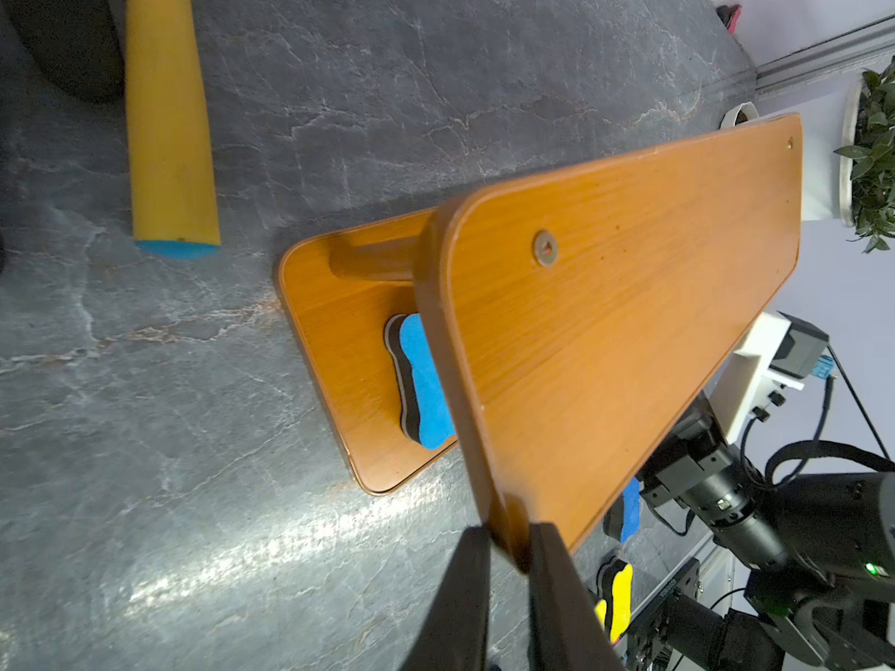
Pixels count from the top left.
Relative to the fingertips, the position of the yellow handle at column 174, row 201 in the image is higher.
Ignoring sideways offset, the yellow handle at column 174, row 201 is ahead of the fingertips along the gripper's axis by 7.6 centimetres.
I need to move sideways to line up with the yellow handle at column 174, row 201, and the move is 11.6 centimetres to the left.
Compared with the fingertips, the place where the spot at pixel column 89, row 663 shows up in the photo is lower.
